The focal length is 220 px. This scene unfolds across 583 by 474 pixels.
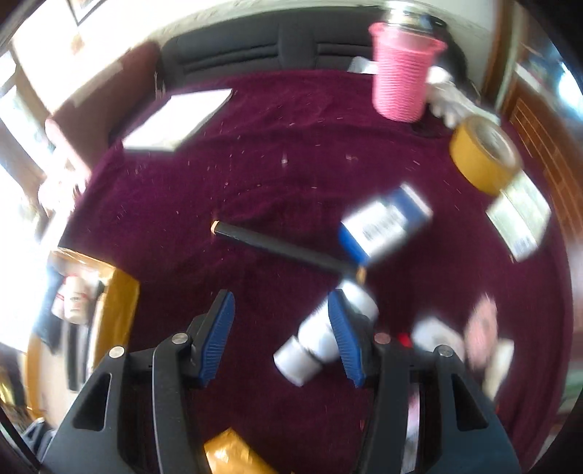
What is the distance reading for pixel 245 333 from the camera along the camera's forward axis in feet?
0.54

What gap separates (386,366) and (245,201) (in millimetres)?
195

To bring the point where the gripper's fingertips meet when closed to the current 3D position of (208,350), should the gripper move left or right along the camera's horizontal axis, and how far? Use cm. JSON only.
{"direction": "left", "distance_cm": 2.8}

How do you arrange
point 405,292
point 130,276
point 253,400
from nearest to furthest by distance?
point 253,400 < point 405,292 < point 130,276

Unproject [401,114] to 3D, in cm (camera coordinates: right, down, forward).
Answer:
(16.9, -17.7, 24.8)

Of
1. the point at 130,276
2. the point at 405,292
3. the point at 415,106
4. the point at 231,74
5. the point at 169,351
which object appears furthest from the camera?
the point at 231,74

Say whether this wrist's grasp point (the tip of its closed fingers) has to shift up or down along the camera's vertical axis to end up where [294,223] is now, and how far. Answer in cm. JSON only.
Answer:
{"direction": "up", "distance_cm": 5.1}

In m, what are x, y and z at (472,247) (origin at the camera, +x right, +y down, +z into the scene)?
(0.188, 0.008, 0.162)

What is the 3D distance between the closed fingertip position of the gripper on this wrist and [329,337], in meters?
0.04

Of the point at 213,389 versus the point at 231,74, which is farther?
the point at 231,74

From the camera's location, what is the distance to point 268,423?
128 millimetres

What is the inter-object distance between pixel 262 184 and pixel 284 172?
0.091ft

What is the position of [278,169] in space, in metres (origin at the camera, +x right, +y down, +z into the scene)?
(-0.003, -0.076, 0.237)

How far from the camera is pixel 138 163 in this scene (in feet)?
1.00

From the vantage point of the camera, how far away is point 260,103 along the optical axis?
0.31 metres

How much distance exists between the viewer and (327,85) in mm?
313

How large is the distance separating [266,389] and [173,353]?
0.11m

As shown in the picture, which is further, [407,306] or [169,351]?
[407,306]

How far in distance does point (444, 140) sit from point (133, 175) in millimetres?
467

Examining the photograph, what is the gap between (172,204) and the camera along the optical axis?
0.24 meters

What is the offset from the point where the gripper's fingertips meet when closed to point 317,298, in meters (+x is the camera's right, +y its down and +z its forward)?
(0.027, 0.009, 0.040)

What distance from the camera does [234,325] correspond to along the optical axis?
0.554ft

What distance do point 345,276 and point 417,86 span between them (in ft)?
0.87

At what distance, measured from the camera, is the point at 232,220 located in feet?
0.71

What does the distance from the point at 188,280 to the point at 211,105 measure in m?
0.31

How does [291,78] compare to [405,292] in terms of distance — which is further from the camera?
[291,78]

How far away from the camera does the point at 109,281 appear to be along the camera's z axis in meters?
0.16
